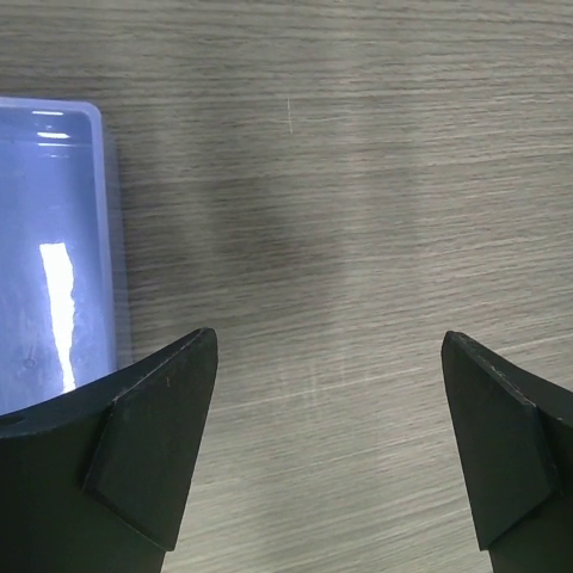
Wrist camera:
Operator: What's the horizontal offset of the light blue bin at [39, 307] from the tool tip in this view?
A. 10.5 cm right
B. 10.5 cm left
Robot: B
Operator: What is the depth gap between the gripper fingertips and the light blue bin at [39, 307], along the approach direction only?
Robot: 2.0 cm
